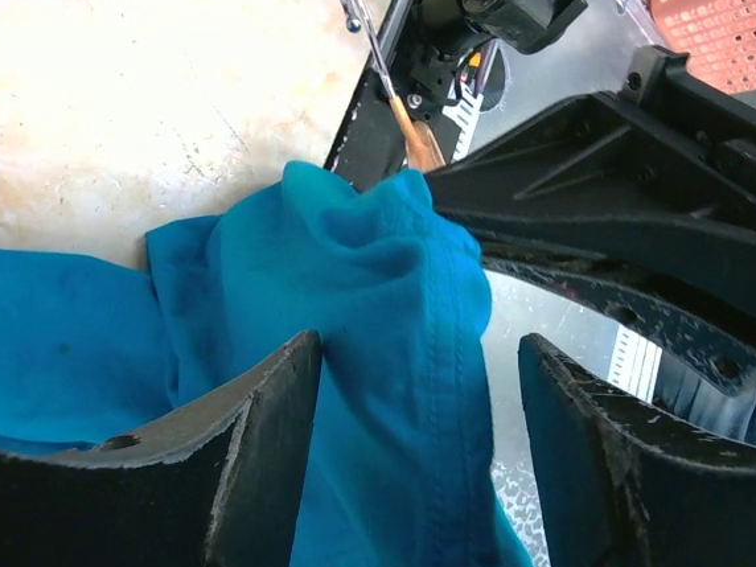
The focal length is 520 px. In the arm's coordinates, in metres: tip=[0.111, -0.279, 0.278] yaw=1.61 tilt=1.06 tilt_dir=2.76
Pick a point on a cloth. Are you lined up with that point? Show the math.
Cloth: at (403, 518)
Going straight down, the gripper lands at: (421, 347)
Error right in the image ≈ -0.016 m
Error up in the image ≈ -0.041 m
Image right, in the arm's axes = (cos(yaw), sin(yaw)) = (cos(1.61), sin(1.61)) = (-0.039, 0.999)
Image up, in the arm's axes = (-sin(yaw), cos(yaw)) = (-0.999, -0.039)
Move = error right * image right + error up * image up = -0.016 * (-0.039, 0.999) + (-0.041) * (-0.999, -0.039) = (0.042, -0.014) m
Goal = tip + move = (0.111, -0.279) + (0.042, -0.014) = (0.153, -0.293) m
Distance to move = sqrt(0.042^2 + (-0.014)^2) = 0.044 m
Lined up (within 0.02 m)? 0.044 >= 0.02, so no
